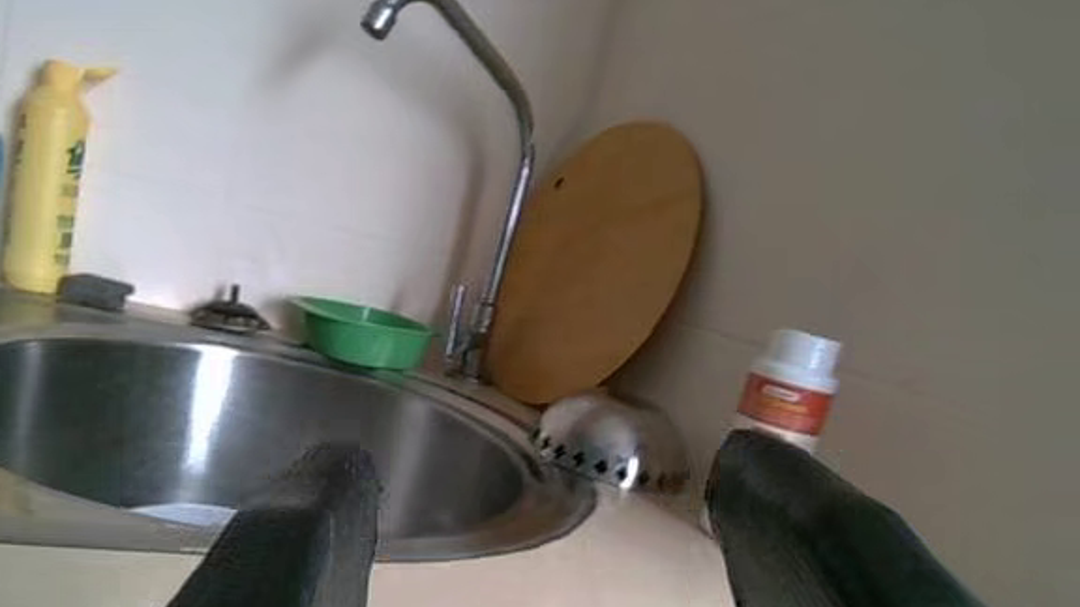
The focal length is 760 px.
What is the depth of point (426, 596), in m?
0.292
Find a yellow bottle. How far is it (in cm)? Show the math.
Location: (47, 175)
Opposite edges: (19, 288), (73, 64)
Span in pixels = sqrt((73 - 19)**2 + (288 - 64)**2) = 230 px
Real span ~ 18.4 cm
Distance = focal length * real span / span in pixels = 760 * 18.4 / 230 = 60.8 cm
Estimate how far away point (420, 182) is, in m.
0.776
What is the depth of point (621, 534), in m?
0.427
